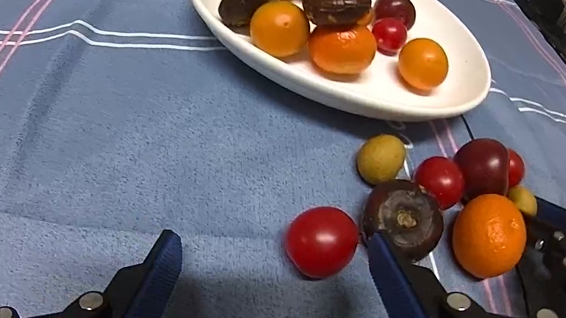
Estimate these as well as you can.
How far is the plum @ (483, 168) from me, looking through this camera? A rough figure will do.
Estimated at 16cm.
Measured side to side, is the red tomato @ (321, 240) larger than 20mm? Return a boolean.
true
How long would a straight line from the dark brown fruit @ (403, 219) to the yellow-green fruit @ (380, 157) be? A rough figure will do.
Around 3cm.
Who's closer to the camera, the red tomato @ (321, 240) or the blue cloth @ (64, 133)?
Closer: the red tomato
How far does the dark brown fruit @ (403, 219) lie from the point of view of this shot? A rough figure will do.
Close to 14cm.
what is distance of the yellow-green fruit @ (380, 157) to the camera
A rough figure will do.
The yellow-green fruit @ (380, 157) sits about 16cm away.
